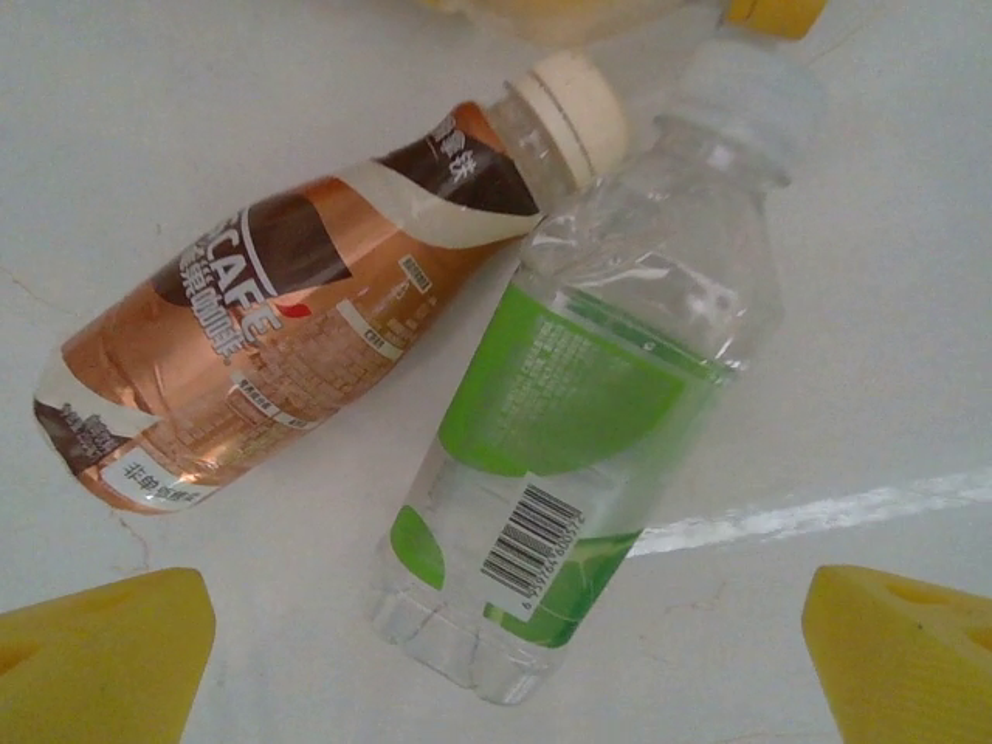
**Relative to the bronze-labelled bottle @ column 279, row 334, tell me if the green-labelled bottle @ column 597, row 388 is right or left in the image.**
right

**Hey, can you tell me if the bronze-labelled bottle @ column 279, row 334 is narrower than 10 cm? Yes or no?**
yes

